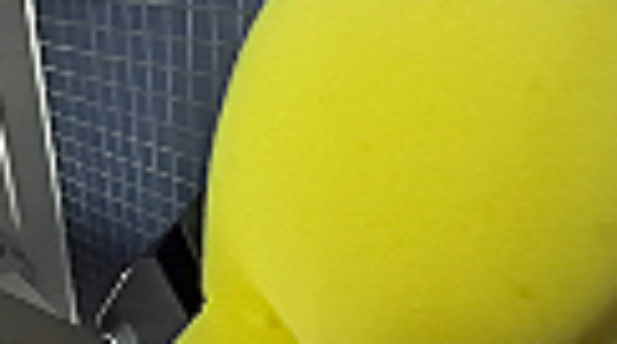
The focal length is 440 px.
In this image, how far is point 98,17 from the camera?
82.5cm

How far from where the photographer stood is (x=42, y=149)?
1.038 m

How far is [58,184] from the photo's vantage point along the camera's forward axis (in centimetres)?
108.9

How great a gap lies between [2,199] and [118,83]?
0.438 metres

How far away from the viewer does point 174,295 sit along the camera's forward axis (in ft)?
1.561

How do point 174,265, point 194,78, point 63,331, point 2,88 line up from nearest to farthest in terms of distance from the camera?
point 63,331
point 174,265
point 194,78
point 2,88

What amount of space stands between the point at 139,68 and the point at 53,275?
69.0 cm

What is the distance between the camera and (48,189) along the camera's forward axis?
3.534 feet

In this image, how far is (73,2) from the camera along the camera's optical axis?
33.53 inches

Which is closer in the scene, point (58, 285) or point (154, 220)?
point (154, 220)

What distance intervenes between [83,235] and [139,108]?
45.2cm

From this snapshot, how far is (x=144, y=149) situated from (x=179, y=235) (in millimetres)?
411

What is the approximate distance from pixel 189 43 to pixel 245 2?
136mm

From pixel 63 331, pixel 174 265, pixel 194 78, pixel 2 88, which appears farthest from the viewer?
pixel 2 88

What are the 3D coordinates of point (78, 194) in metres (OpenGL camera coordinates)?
(-0.559, -0.055, -1.049)

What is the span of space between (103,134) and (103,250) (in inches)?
12.40

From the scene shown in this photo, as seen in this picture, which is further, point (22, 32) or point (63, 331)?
point (22, 32)

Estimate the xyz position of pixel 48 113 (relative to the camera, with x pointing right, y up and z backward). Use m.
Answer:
(-0.616, 0.138, -1.020)

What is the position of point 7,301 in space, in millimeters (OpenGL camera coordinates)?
(-181, -78, -257)

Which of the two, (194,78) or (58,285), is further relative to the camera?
(58,285)

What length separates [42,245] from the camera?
3.617 feet

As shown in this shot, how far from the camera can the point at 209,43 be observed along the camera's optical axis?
0.691 metres

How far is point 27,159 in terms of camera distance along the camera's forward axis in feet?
3.339
